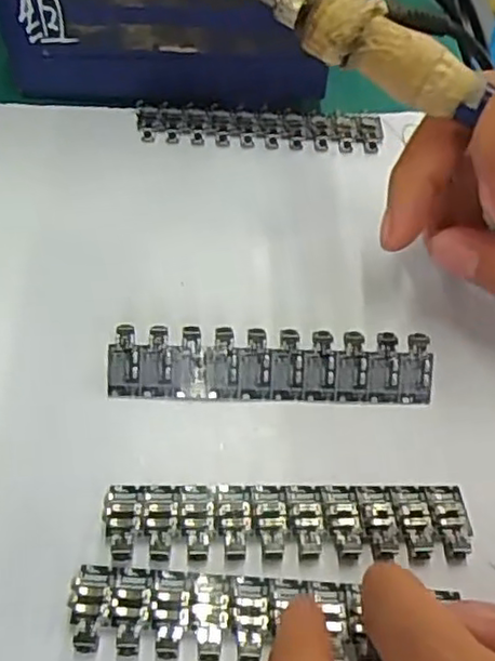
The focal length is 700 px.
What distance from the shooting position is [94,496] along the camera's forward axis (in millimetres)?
213

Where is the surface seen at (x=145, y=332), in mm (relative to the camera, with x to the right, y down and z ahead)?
(-34, 1, 232)

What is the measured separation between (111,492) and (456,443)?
114mm

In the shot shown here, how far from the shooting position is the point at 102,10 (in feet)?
0.93

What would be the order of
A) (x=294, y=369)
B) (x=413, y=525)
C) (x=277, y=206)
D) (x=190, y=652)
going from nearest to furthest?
(x=190, y=652) < (x=413, y=525) < (x=294, y=369) < (x=277, y=206)

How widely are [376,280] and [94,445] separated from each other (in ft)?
0.41

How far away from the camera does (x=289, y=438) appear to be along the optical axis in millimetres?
230

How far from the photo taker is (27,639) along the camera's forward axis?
7.44 inches

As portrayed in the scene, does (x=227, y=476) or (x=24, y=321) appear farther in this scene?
(x=24, y=321)

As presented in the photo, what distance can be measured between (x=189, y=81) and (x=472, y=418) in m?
0.19

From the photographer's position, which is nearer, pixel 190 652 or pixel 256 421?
pixel 190 652

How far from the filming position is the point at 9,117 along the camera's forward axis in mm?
310

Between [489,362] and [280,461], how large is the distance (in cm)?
8.6

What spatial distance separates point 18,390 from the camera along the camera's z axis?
0.763 ft

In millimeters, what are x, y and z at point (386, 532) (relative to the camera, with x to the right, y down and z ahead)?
(42, 61, 211)

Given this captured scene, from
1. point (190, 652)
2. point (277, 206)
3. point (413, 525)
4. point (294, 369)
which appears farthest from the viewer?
point (277, 206)

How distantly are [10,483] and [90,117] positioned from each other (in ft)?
0.58

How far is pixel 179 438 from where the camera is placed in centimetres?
22.9

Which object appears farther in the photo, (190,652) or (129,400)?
(129,400)

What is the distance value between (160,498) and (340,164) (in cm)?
17.1

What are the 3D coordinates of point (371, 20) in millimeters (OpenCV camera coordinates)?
(37, -93, 211)

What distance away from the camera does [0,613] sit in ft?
0.63

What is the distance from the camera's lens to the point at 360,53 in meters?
0.21
